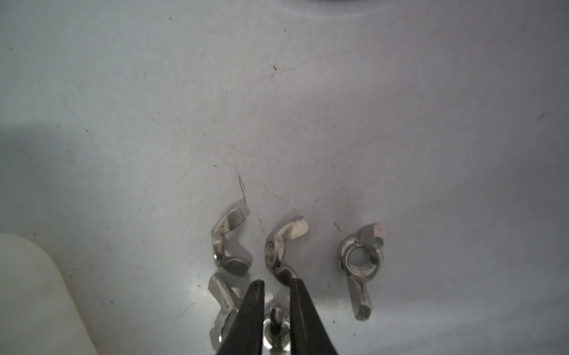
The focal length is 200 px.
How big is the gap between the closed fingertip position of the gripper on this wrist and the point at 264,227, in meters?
0.029

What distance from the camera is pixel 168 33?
10.7cm

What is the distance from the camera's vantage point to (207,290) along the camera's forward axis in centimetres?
11.1

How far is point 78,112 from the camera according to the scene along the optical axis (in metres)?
0.116

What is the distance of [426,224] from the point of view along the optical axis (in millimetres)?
94

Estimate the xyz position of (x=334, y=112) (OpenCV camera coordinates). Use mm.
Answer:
(27, -30, 97)

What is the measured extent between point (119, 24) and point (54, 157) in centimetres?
8.3

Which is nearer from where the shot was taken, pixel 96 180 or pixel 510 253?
pixel 510 253

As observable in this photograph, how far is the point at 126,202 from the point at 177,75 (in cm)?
7.3

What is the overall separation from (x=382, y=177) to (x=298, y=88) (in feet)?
0.189

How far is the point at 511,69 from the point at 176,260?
184 millimetres

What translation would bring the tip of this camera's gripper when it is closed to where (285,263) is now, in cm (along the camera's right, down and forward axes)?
(0.3, -1.0, 0.7)

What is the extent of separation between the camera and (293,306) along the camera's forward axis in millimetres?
80

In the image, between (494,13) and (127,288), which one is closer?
(494,13)

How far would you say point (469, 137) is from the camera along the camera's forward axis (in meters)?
0.090

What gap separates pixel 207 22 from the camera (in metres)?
0.103

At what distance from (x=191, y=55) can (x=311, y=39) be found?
0.063 metres

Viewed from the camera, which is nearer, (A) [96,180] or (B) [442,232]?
(B) [442,232]

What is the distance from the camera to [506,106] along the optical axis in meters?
0.088

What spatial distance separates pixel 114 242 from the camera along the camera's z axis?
4.58 inches

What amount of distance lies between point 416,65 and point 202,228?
13.0 centimetres

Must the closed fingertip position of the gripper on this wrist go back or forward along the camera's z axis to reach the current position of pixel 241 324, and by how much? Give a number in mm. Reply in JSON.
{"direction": "back", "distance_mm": 28}

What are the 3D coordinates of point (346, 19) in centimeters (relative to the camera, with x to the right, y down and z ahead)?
(3.2, -7.0, 9.5)

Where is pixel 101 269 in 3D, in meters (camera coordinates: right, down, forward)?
(-0.106, 0.051, 0.119)

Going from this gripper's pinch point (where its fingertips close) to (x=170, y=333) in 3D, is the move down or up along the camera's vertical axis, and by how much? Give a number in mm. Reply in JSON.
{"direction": "down", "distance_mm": 34}
